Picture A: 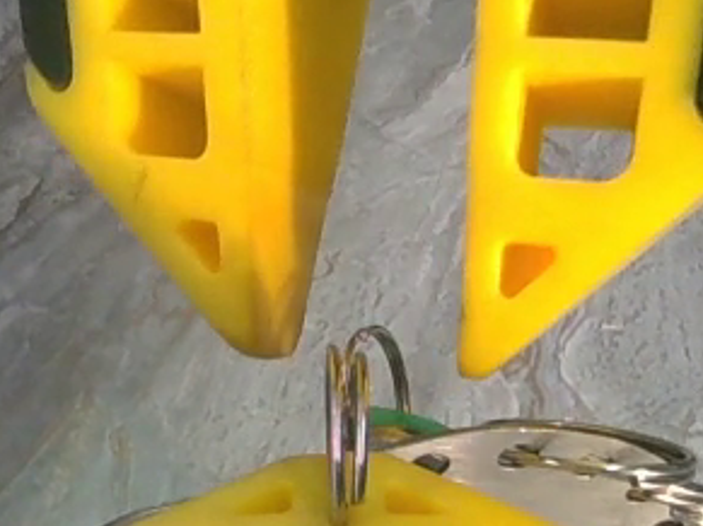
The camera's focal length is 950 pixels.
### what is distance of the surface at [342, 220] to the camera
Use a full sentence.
In this image, the depth of the surface at [342, 220] is roughly 328 mm.

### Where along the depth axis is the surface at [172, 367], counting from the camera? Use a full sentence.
The surface at [172, 367] is at a depth of 298 mm.

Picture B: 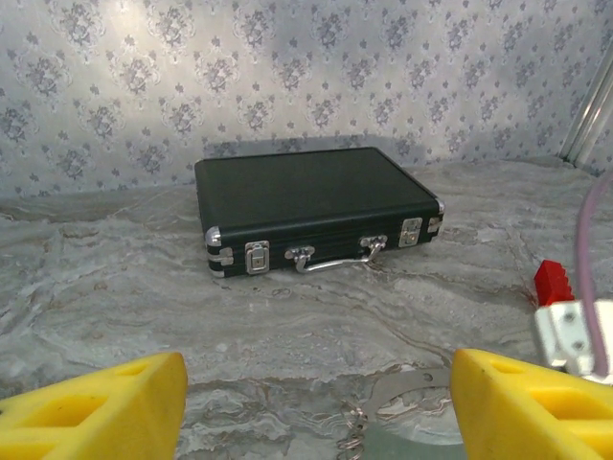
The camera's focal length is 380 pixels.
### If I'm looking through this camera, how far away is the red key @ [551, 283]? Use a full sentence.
The distance from the camera to the red key @ [551, 283] is 418 mm.

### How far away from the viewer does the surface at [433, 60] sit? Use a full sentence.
The distance from the camera to the surface at [433, 60] is 653 mm.

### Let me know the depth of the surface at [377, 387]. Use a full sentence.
Looking through the camera, the surface at [377, 387] is about 335 mm away.

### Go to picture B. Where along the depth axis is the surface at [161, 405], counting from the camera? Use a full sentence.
From where the picture was taken, the surface at [161, 405] is about 81 mm away.

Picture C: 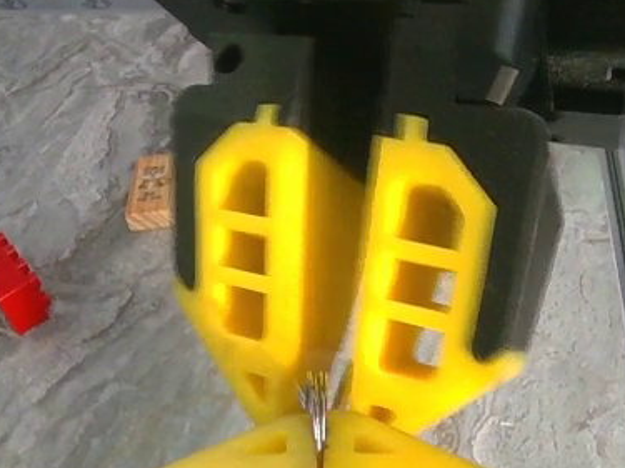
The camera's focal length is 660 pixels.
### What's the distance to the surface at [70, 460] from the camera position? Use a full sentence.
The depth of the surface at [70, 460] is 310 mm.

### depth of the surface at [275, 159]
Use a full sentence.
The range from the camera to the surface at [275, 159] is 113 mm.

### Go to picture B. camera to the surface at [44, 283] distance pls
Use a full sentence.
By my estimate, the surface at [44, 283] is 415 mm from the camera.

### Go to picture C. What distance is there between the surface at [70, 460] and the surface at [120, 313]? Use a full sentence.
As the crow flies, the surface at [70, 460] to the surface at [120, 313] is 87 mm.

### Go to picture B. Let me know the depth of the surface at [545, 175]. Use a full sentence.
Measured from the camera, the surface at [545, 175] is 728 mm away.

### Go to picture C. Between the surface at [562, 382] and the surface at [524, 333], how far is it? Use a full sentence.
The estimated distance from the surface at [562, 382] to the surface at [524, 333] is 232 mm.

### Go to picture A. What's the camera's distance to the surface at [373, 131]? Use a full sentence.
The depth at the surface at [373, 131] is 354 mm.

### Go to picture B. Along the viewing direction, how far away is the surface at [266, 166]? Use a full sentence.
The surface at [266, 166] appears at a camera distance of 537 mm.

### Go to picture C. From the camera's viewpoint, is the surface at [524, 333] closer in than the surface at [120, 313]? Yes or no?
Yes

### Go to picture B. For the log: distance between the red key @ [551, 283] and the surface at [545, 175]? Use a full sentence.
The red key @ [551, 283] and the surface at [545, 175] sit about 399 mm from each other.

